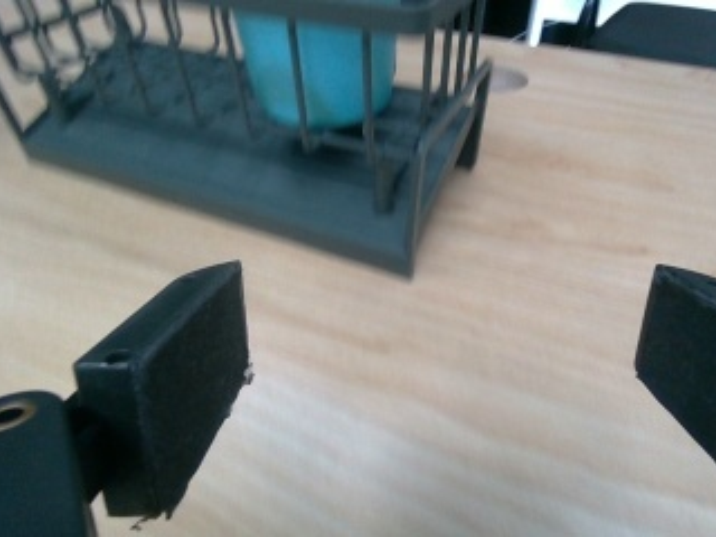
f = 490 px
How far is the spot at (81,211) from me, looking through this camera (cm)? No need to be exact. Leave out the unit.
24
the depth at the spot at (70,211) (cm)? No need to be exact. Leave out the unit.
24
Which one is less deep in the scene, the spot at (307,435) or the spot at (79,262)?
spot at (307,435)
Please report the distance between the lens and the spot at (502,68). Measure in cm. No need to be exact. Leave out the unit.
36
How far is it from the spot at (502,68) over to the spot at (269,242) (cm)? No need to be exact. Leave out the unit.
25
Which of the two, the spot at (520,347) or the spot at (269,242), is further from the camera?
spot at (269,242)
